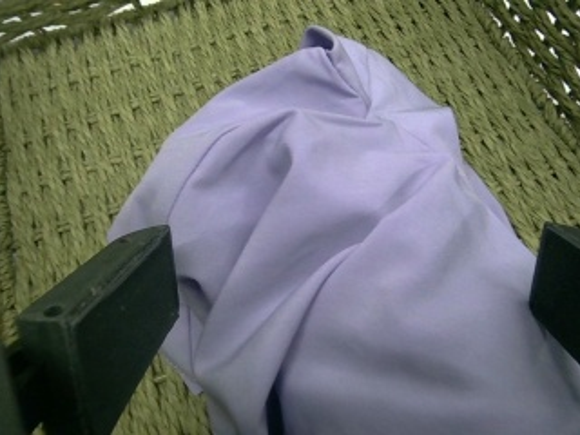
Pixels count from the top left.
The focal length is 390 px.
Seen from the camera, the spot at [316, 96] lies at a depth of 0.126 meters.
Ranking the spot at [421, 356] and the spot at [212, 46] by depth, the farther comes out as the spot at [212, 46].
The depth of the spot at [4, 289] is 0.165 meters.
Between the spot at [330, 261] and the spot at [44, 53], the one lying at greater depth is the spot at [44, 53].
